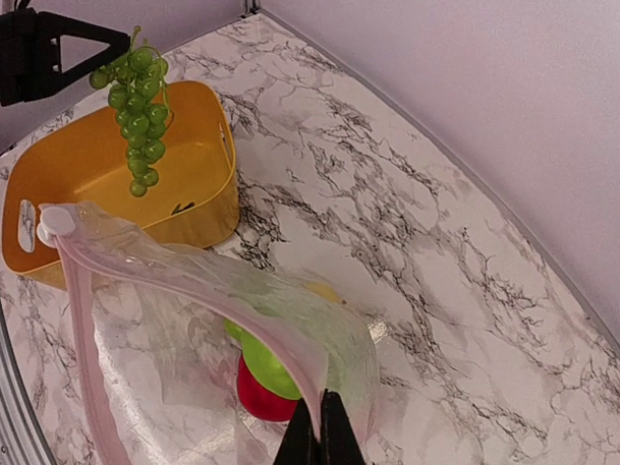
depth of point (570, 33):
25.6cm
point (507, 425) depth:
33.3cm
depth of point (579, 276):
40.5cm
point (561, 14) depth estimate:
25.2cm
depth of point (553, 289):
40.9cm
